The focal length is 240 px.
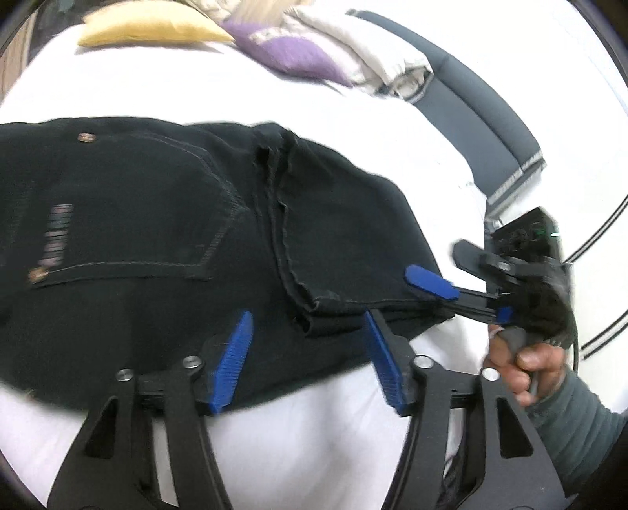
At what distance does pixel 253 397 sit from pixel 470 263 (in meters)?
0.194

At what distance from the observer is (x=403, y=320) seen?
7.90 inches

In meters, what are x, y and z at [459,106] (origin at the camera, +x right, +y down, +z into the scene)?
(1.045, -1.040, 1.207)

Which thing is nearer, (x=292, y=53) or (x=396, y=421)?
(x=396, y=421)

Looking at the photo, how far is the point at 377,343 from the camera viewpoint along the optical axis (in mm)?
93

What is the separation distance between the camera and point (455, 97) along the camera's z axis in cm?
119.6

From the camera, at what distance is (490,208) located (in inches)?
52.98

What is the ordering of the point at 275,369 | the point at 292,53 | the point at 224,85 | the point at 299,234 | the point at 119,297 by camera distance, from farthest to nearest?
1. the point at 292,53
2. the point at 224,85
3. the point at 299,234
4. the point at 275,369
5. the point at 119,297

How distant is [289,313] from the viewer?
0.150 metres

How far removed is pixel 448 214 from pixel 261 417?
0.629 metres

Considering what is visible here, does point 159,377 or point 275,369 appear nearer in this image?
point 159,377

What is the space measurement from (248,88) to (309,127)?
0.495ft

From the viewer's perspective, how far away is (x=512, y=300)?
0.150m

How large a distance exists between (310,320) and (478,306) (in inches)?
5.54

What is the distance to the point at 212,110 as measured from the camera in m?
0.261

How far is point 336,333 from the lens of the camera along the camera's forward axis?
0.161 m

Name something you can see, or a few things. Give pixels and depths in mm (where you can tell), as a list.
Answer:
- grey headboard [482, 129]: 1175 mm
- black jeans [164, 220]
- white bed sheet [275, 451]: 100 mm

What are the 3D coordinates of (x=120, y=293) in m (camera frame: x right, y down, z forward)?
(-0.093, 0.019, 0.091)
